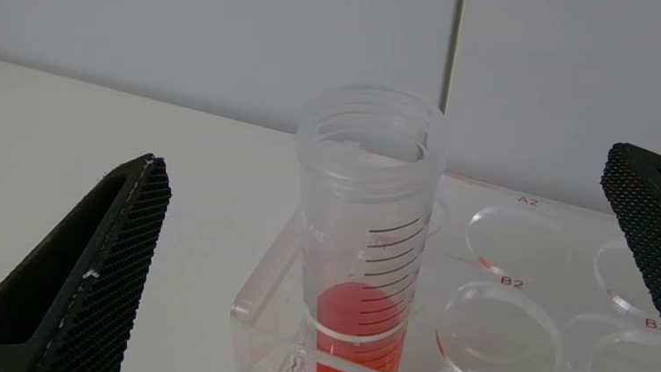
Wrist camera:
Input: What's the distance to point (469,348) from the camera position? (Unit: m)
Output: 0.201
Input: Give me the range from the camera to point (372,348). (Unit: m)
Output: 0.143
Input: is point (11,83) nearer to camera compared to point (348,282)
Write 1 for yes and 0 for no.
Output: 0
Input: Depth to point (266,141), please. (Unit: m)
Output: 0.326
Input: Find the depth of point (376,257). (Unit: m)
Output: 0.121
